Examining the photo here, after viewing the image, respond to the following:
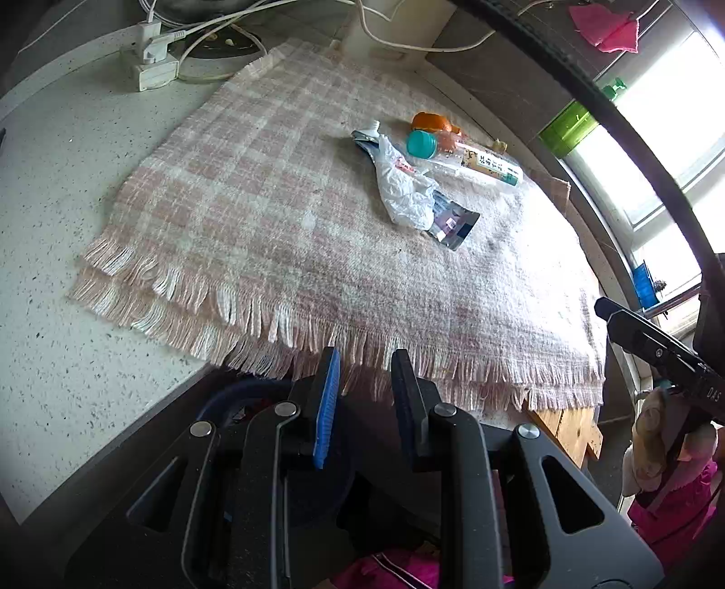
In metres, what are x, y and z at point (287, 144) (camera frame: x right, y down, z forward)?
(-0.069, -0.135, 0.230)

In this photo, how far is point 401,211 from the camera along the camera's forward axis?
236 mm

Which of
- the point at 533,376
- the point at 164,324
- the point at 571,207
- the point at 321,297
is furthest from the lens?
the point at 571,207

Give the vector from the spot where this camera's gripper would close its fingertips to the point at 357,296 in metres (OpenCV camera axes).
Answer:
(-0.003, -0.030, 0.067)

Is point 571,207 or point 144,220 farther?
point 571,207

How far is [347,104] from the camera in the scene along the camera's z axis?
0.998 feet

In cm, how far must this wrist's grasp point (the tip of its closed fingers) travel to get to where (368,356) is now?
6.1

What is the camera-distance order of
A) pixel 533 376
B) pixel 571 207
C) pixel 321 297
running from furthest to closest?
pixel 571 207 → pixel 533 376 → pixel 321 297

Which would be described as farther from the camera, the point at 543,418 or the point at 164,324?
the point at 543,418

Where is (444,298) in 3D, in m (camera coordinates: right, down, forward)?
(0.068, 0.007, 0.225)

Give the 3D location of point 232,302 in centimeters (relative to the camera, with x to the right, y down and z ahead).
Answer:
(-8.0, 0.8, 16.0)

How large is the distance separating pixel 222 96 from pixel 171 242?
0.193 meters

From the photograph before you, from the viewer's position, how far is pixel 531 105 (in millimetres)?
429

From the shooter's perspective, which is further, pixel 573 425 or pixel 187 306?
pixel 573 425

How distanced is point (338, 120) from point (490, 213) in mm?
224

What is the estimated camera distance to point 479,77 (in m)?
0.456

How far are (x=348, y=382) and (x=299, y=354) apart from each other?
1.59 inches

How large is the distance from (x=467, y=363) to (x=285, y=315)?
14.7cm

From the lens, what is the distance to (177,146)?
0.178 metres

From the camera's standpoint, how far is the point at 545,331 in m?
0.259

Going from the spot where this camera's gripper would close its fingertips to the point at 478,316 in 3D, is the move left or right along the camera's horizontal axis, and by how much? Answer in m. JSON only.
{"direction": "right", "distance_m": 0.101}

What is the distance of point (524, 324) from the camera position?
24.7 centimetres

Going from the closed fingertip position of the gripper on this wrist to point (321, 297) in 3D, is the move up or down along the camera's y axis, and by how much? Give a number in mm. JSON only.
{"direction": "up", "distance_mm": 29}

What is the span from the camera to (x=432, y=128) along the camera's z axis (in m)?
0.310

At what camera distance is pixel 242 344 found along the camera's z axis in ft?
0.518

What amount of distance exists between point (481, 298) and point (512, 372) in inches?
2.97

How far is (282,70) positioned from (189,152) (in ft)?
0.716
